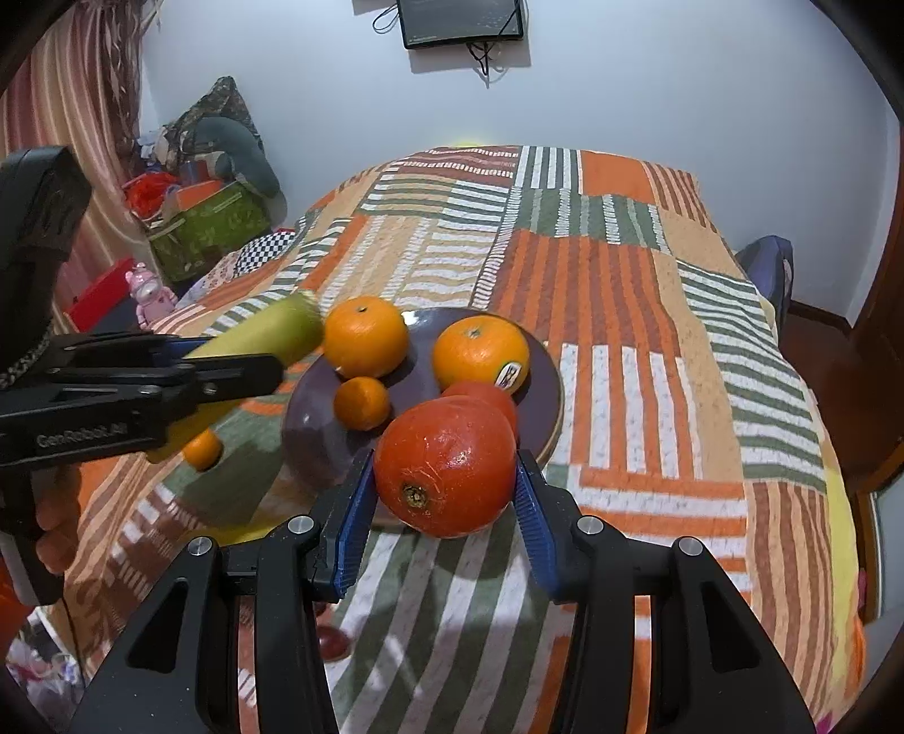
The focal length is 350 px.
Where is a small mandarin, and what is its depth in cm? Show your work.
Pixel: (361, 402)
Edge pixels: (334, 411), (389, 397)
Apparent size = √((389 − 334)² + (411 − 397)²) = 57 px
Real size ≈ 3.8 cm
Distance from the camera = focal length × real size ÷ apparent size = 350 × 3.8 ÷ 57 = 23.3 cm
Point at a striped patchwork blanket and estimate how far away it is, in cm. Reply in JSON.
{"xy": [621, 282], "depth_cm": 31.4}
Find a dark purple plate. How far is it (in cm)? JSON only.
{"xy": [542, 367], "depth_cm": 23.0}
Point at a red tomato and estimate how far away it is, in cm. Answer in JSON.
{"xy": [446, 465], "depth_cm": 9.4}
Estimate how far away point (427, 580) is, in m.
0.15
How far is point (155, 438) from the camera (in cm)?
7.6
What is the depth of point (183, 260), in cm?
116.5
